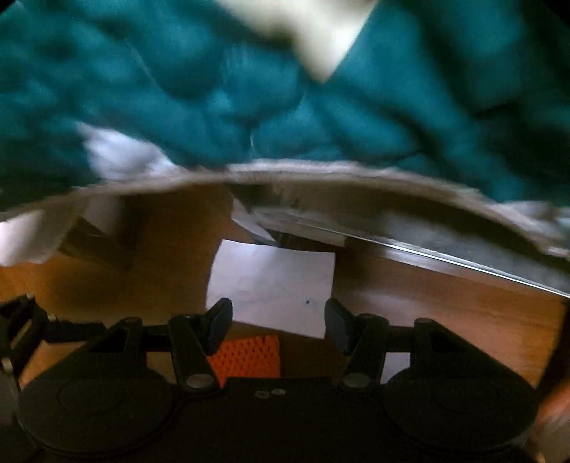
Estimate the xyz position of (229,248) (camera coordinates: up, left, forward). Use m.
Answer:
(-0.007, 0.060, 0.308)

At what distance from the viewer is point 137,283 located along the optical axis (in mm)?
330

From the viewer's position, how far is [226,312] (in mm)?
122

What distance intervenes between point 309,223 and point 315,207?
0.48 inches

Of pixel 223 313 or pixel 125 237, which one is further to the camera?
pixel 125 237

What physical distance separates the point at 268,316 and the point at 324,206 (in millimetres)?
151

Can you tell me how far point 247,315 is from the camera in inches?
11.17

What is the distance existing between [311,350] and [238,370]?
3.29 inches

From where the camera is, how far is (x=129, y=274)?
338 millimetres

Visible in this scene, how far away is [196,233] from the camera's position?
1.074 ft

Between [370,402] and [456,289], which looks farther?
[456,289]

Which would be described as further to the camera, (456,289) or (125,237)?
(125,237)

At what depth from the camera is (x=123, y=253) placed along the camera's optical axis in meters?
0.348

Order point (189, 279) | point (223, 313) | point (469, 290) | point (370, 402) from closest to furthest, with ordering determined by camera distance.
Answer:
point (370, 402)
point (223, 313)
point (469, 290)
point (189, 279)

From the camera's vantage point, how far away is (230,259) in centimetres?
30.4

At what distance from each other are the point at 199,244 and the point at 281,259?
4.32 inches

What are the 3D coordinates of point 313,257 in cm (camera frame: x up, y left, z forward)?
(-1.6, -3.5, 28.3)

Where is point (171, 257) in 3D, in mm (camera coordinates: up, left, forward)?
(-19, 143, 327)

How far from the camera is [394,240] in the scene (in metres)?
0.169

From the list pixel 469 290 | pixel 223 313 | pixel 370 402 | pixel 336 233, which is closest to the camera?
pixel 370 402

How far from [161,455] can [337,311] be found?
9.1cm

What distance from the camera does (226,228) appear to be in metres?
0.320
